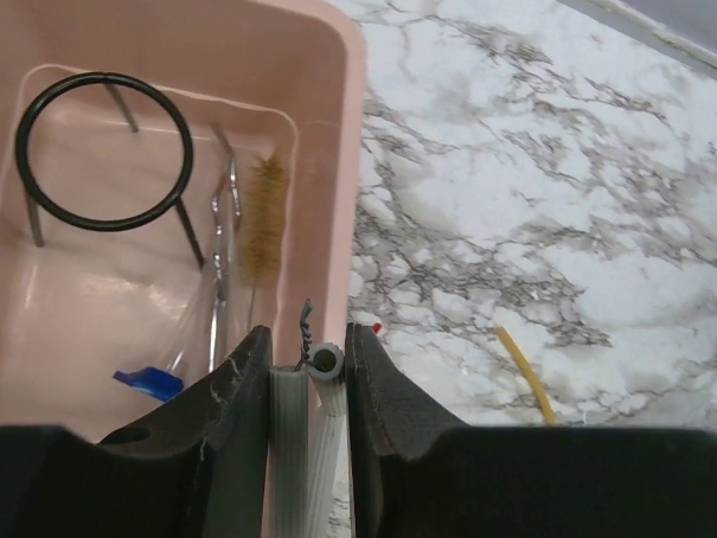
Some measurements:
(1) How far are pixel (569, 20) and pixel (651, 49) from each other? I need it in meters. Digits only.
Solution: 0.104
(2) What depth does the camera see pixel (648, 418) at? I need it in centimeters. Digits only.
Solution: 47.9
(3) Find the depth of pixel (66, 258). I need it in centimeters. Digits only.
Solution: 34.4
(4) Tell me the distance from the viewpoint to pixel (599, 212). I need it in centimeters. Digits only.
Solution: 49.8
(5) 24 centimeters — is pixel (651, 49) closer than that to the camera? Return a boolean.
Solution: false
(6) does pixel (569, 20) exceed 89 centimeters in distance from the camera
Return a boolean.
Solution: false
